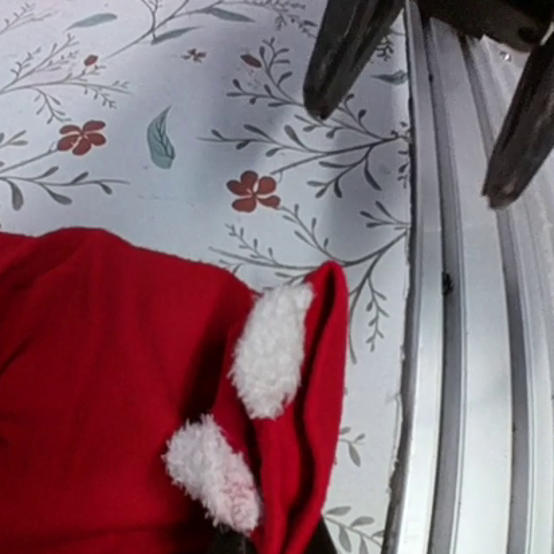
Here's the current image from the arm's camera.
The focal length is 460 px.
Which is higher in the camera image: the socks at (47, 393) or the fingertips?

the socks at (47, 393)

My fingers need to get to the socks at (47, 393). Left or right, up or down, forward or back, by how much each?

5cm left; 3cm up; 1cm forward

